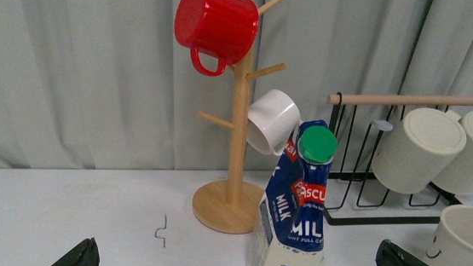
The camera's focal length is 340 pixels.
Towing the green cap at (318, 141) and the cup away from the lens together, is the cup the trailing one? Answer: no
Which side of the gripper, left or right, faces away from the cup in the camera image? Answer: left
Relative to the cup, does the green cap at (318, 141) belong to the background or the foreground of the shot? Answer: the foreground
